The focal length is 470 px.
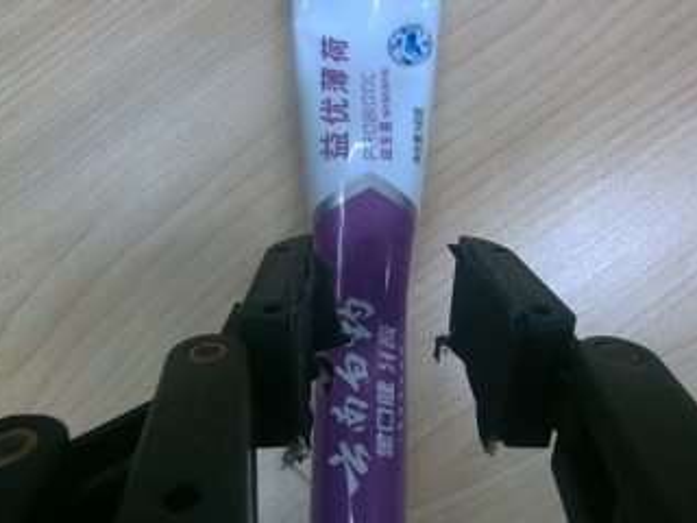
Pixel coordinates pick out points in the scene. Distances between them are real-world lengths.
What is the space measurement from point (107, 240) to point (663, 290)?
18.0 centimetres

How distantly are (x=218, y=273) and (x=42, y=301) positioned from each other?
0.06 meters

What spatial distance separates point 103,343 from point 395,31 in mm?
136

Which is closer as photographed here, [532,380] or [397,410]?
[532,380]

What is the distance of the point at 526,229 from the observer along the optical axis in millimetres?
149

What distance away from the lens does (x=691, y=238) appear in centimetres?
14.8

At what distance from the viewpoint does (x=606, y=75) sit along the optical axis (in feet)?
0.48

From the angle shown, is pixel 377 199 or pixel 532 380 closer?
pixel 532 380

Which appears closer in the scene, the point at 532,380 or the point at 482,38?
the point at 532,380

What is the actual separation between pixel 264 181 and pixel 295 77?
0.03 m

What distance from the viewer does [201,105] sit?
0.491 ft

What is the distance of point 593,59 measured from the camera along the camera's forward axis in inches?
5.71

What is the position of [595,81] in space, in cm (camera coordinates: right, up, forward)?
(7.6, 5.5, 14.5)

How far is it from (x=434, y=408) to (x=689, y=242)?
0.313 ft

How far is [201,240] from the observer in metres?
0.15

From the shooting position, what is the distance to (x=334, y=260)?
5.03 inches

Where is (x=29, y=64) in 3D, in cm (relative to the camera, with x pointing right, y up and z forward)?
(-10.4, 6.4, 15.0)

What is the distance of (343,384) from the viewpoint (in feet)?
0.42

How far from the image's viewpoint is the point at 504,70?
0.479 ft

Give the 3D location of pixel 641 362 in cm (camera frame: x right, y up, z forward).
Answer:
(4.2, -1.5, 6.9)

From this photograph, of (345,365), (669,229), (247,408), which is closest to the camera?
(247,408)

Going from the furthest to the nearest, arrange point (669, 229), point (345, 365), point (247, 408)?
point (669, 229) > point (345, 365) > point (247, 408)

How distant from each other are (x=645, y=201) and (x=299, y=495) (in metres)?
0.15
